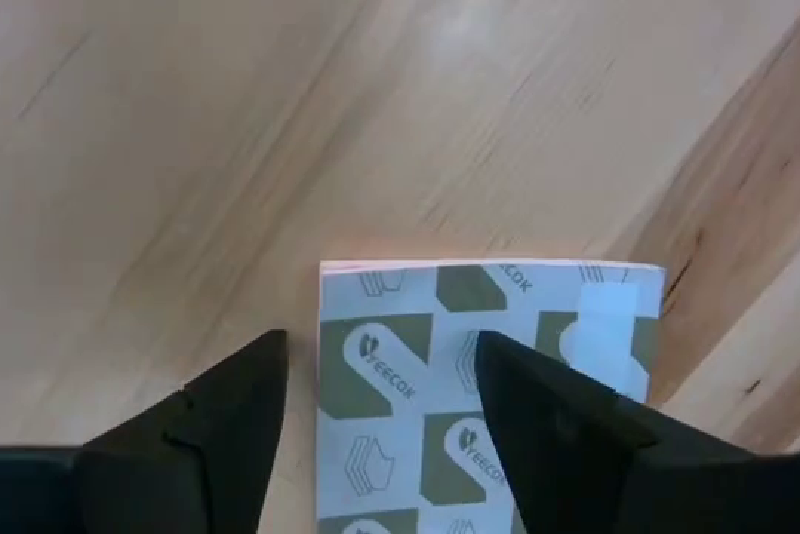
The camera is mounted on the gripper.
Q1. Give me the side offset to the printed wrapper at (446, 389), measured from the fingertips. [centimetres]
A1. 1.4 centimetres to the right.

